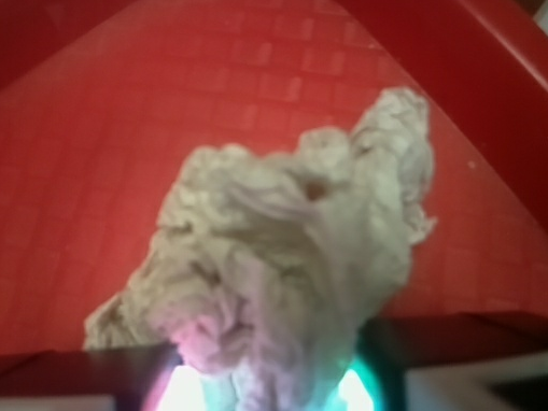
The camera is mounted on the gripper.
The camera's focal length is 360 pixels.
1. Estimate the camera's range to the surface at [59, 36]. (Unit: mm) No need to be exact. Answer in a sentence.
The distance between the camera and the surface at [59, 36] comes out to 82 mm.
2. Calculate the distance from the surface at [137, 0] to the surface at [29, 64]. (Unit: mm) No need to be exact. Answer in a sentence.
The surface at [137, 0] and the surface at [29, 64] sit about 31 mm from each other.
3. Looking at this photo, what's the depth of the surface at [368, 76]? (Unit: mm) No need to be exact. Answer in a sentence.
The camera is separated from the surface at [368, 76] by 80 mm.
